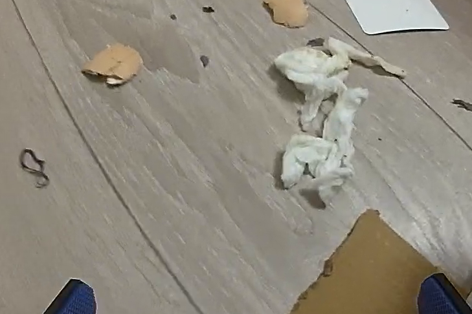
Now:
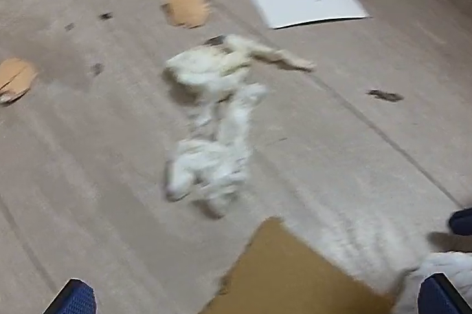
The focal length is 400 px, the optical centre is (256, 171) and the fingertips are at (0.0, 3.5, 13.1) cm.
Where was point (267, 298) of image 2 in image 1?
[363, 281]
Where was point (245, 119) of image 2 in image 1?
[349, 119]
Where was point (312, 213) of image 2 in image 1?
[404, 208]
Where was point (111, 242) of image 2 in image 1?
[224, 224]
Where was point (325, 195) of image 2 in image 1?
[415, 193]
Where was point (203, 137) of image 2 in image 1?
[309, 133]
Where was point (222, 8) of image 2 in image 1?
[319, 11]
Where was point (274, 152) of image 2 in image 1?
[372, 151]
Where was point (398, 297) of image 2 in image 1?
out of view
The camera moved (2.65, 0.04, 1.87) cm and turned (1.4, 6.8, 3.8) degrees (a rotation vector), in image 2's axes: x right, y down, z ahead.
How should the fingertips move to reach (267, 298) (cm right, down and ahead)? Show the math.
Match in image 1: (363, 281)
Lens distortion: too large to triangulate
Depth ~ 15.5 cm
Right of the camera ~ 0.4 cm
Down from the camera ~ 5.1 cm
From the fingertips = (right, down, depth) - fingertips = (0.4, 5.1, 15.5) - (0.0, 3.5, 13.1) = (0.4, 1.6, 2.4) cm
Between the fingers? no
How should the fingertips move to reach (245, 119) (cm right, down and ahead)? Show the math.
Match in image 1: (349, 119)
Lens distortion: small
With the camera's turn undone = (349, 119) rotated by (-1.4, -6.8, -3.8) degrees = (297, 125)
Disparity in x = 297 - 245 = 52 px
Pixels from centre = 297 - 256 = 41 px
Depth = (focal length * move right - pixels from centre * move ahead) / disparity = (400 * 2.65 - 41 * 1.87) / 52 = (1060 - 76.67) / 52 = 983.33 / 52 = 18.9 cm
Right of the camera = (x - centre x) * depth / focal length = (245 - 256) * 18.9 / 400 = -0.5 cm
Down from the camera = (y - centre y) * depth / focal length = (119 - 171) * 18.9 / 400 = -2.5 cm
From the fingertips = (right, down, depth) - fingertips = (-0.5, -2.5, 18.9) - (0.0, 3.5, 13.1) = (-0.5, -6.0, 5.8) cm
Between the fingers? no
